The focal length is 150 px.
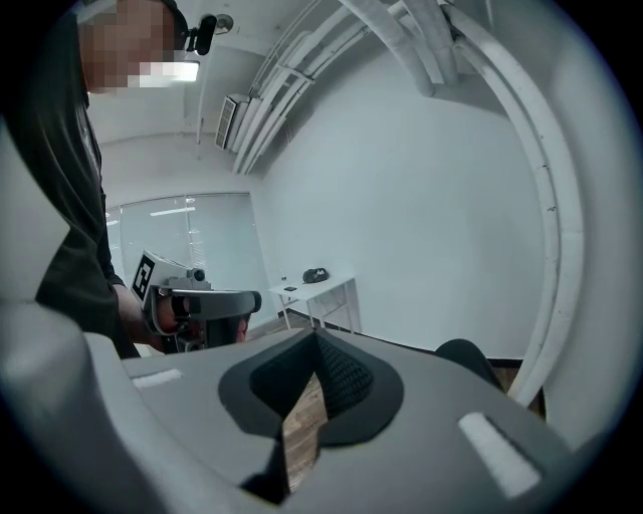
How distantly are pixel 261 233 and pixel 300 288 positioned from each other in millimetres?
1622

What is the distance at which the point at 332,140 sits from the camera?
136.8cm

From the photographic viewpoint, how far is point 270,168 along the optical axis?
2397 mm

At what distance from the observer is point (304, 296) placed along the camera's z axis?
1294 mm

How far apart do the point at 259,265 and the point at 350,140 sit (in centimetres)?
243.5

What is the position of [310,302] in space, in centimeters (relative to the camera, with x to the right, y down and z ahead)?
(-9.5, 71.3, 222.5)

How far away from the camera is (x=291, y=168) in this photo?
1.962 meters

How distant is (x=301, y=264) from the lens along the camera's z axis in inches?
87.80

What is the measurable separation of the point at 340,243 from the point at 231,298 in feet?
4.927

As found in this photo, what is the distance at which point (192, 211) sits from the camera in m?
2.031

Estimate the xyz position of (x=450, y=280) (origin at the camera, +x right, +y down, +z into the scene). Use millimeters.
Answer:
(950, 180, 872)

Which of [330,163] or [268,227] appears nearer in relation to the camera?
[330,163]

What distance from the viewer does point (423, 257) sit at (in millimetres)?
1004

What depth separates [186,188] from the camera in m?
1.936

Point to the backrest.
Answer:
(468, 357)

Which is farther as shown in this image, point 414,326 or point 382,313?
point 382,313

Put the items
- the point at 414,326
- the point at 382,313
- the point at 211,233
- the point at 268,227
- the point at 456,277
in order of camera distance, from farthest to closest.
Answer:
the point at 268,227, the point at 211,233, the point at 382,313, the point at 414,326, the point at 456,277

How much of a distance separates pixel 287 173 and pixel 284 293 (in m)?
1.696
